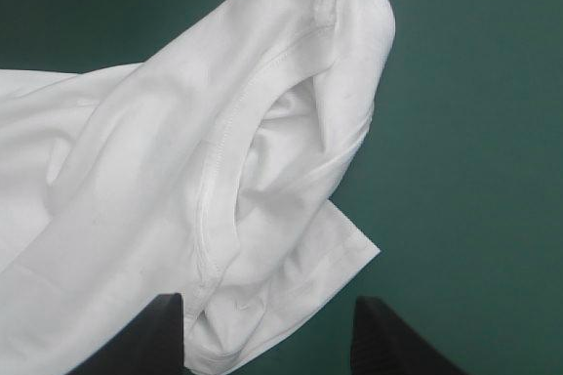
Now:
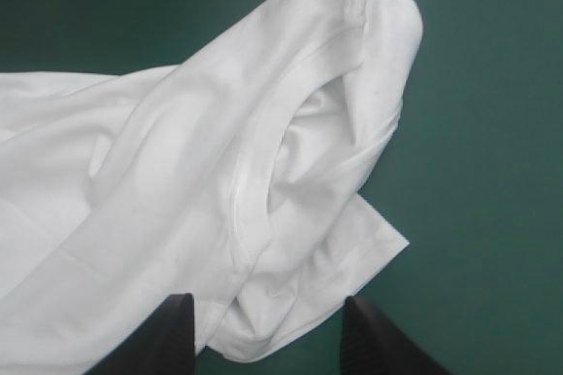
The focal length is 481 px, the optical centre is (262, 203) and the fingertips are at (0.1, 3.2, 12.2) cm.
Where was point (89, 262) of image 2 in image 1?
[48, 275]
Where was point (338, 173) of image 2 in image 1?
[307, 181]
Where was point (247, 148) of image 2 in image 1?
[214, 154]
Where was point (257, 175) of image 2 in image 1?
[224, 182]
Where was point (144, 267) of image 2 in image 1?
[107, 279]
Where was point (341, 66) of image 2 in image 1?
[312, 67]
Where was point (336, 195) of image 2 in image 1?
[305, 204]
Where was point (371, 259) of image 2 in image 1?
[342, 267]
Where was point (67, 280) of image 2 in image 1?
[26, 295]
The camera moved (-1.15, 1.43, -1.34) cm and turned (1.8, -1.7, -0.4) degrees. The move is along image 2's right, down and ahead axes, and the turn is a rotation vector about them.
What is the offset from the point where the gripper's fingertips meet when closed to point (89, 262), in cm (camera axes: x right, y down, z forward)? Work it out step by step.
In image 1: (48, 275)
Lens distortion: small
With the camera's turn undone = (48, 275) rotated by (-1.8, 1.7, 0.4) degrees = (63, 288)
Disparity in x = 63 − 89 = -26 px
Pixels from centre = 63 − 262 = -199 px
Depth = (focal length × move right − pixels from centre × move ahead) / disparity = (481 × (-1.15) − (-199) × (-1.34)) / (-26) = (-553.15 − 266.66) / (-26) = -819.81 / (-26) = 31.5 cm
Right of the camera = (x − centre x) × depth / focal length = (89 − 262) × 31.5 / 481 = -11.3 cm
Down from the camera = (y − centre y) × depth / focal length = (262 − 203) × 31.5 / 481 = 3.9 cm
From the fingertips = (right, down, depth) − fingertips = (-11.3, 3.9, 31.5) − (0.1, 3.2, 12.2) = (-11.4, 0.7, 19.3) cm
If I closed now, would that point be between the fingertips? no
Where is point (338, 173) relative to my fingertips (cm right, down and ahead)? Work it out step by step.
In image 1: (307, 181)
Lens distortion: small
With the camera's turn undone = (307, 181) rotated by (-1.8, 1.7, 0.4) degrees = (321, 196)
Disparity in y = 196 − 173 = 23 px
Pixels from centre = 196 − 203 = -7 px
Depth = (focal length × move down − pixels from centre × move ahead) / disparity = (481 × 1.43 − (-7) × (-1.34)) / 23 = (687.83 − 9.38) / 23 = 678.45 / 23 = 29.5 cm
Right of the camera = (x − centre x) × depth / focal length = (338 − 262) × 29.5 / 481 = 4.7 cm
Down from the camera = (y − centre y) × depth / focal length = (173 − 203) × 29.5 / 481 = -1.8 cm
From the fingertips = (right, down, depth) − fingertips = (4.7, -1.8, 29.5) − (0.1, 3.2, 12.2) = (4.6, -5.0, 17.3) cm
If I closed now, would that point be between the fingertips? no
